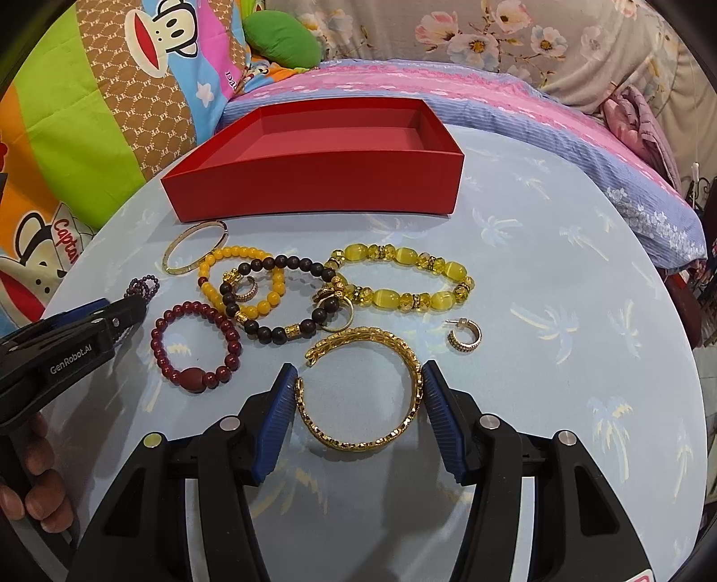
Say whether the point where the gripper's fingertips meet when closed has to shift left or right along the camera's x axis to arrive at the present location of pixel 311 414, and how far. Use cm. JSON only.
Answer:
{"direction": "left", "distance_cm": 2.3}

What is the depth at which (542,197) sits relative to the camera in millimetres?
225

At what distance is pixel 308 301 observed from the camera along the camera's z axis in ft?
0.507

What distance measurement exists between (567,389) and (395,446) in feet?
0.317

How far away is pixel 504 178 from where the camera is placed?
24.4 cm

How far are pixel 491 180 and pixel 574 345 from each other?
188mm

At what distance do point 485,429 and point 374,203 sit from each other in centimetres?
16.7

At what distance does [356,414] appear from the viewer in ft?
0.378

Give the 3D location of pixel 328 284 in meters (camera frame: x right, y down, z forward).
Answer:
(-0.018, -0.010, 0.161)

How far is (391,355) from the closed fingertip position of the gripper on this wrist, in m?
0.018

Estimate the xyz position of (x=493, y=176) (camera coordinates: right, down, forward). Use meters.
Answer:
(0.140, -0.131, 0.246)

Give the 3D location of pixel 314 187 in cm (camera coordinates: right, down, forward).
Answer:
(-3.2, -8.1, 18.5)

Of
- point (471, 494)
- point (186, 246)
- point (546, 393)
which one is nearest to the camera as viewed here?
point (471, 494)

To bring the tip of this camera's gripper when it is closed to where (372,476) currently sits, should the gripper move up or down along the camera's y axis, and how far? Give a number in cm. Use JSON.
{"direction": "down", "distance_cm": 3.6}

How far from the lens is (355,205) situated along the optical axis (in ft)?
0.641

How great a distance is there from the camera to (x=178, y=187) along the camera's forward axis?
0.180m

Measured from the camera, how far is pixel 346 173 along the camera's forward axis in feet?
0.571

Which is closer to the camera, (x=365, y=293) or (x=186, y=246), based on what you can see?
(x=365, y=293)

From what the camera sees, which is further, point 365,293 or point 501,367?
point 365,293

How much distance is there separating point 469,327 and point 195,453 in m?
0.135

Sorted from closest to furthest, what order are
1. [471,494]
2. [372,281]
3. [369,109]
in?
[471,494]
[372,281]
[369,109]

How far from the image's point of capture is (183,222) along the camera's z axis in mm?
216

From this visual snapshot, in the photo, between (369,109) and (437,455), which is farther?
(369,109)

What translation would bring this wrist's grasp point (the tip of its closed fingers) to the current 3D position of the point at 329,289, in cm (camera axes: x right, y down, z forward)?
(-1.7, -4.3, 1.5)

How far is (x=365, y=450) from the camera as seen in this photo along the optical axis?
4.02 inches

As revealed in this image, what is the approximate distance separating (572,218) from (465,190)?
115mm

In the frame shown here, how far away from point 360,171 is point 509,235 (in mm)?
120
